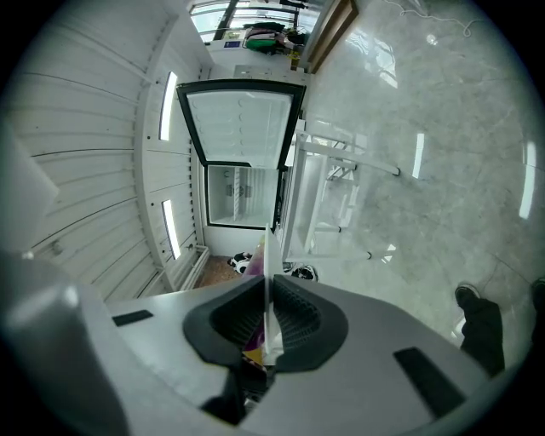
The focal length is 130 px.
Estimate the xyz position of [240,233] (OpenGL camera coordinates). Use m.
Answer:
(-0.973, -0.570, -3.878)

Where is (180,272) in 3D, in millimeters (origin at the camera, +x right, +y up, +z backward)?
(-2312, -1442, -2713)

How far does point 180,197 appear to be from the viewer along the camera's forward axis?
2766 mm

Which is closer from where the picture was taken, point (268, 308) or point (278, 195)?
point (268, 308)

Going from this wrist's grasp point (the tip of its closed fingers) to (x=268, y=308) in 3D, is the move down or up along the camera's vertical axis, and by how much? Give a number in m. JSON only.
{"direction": "down", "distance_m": 0.031}

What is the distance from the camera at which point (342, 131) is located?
1335 mm

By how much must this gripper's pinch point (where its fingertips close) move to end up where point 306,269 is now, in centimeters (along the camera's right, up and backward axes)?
(56.7, -82.0, -183.7)

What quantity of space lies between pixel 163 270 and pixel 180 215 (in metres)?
1.405

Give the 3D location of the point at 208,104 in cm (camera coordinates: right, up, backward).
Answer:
(-23.9, 41.5, -36.3)

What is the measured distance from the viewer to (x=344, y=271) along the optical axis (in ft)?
3.961

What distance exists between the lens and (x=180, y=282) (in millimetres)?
2618

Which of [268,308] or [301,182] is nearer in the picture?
[268,308]

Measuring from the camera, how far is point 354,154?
2.030 ft

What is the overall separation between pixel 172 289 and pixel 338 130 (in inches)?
166.41

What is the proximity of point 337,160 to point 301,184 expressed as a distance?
80.7 cm

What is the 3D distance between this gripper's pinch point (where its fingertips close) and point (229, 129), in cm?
58.7

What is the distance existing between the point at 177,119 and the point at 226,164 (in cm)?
290.2

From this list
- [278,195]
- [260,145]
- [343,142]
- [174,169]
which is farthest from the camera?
[174,169]

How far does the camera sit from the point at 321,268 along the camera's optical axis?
5.552ft

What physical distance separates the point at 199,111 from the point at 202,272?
4.092 metres

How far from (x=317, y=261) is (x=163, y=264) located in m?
2.732

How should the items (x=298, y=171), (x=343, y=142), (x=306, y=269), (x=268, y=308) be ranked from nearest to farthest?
(x=268, y=308) → (x=298, y=171) → (x=343, y=142) → (x=306, y=269)

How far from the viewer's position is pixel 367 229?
38.63 inches

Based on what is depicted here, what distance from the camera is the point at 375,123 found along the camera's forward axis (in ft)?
2.685

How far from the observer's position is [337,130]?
1.444 m

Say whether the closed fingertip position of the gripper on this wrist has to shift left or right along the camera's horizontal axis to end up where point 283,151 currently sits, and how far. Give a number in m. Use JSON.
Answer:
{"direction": "right", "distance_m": 0.062}

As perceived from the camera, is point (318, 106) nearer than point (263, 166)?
No
